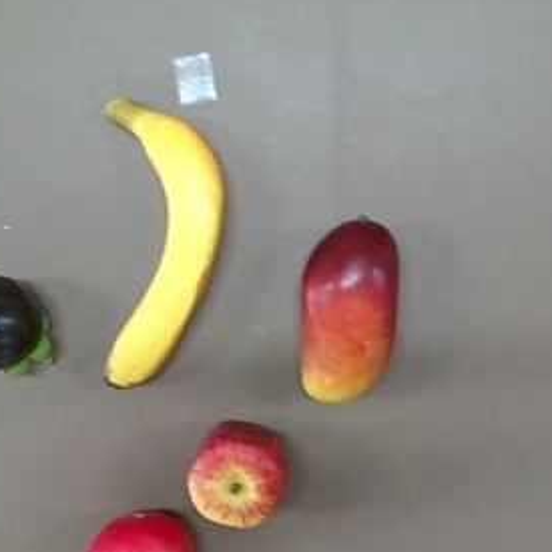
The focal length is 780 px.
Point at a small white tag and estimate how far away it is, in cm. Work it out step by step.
Location: (191, 79)
Edges: (191, 55), (199, 103)
Size in pixels = sqrt((199 - 191)^2 + (103 - 55)^2) = 49 px
Physical size ≈ 3.0 cm
Depth = focal length * physical size / size in pixels = 780 * 3.0 / 49 = 47.8 cm
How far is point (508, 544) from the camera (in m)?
0.584
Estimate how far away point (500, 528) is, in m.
0.581
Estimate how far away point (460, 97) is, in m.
0.508
